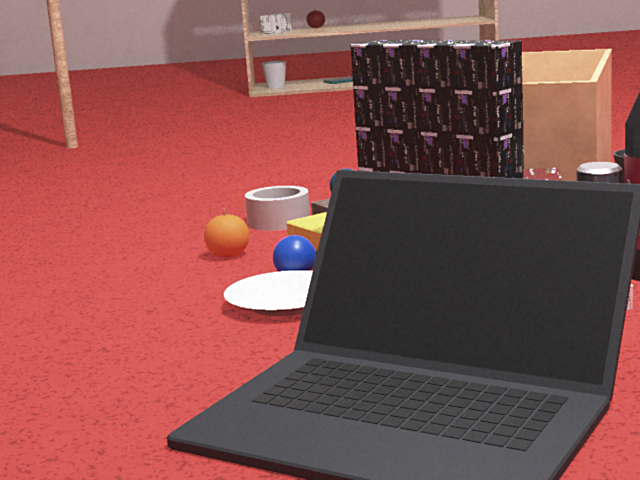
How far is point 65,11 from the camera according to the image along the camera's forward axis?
4379 mm

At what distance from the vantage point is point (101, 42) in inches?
173.84

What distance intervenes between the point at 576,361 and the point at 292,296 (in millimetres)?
430

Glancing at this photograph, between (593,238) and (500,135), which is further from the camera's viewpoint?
(500,135)

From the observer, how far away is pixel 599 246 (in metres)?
0.982

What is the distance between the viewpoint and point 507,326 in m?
0.998

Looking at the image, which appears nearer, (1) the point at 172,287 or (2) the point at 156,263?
(1) the point at 172,287

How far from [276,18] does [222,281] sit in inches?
78.52

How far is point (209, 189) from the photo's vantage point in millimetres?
1949

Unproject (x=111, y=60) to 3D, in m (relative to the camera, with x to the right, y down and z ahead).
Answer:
(-0.872, -0.751, 4.436)

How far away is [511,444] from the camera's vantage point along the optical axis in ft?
2.808

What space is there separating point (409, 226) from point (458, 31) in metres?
3.507

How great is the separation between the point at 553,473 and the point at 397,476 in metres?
0.119

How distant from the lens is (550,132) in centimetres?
141.1

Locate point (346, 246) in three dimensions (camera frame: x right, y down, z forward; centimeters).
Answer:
(2.8, 0.7, 110.9)

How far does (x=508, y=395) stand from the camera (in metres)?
0.948

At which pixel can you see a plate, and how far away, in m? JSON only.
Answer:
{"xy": [272, 293], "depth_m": 1.310}

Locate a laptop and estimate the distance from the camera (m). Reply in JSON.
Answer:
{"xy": [442, 334], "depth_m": 1.026}

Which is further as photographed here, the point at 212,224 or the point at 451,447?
the point at 212,224
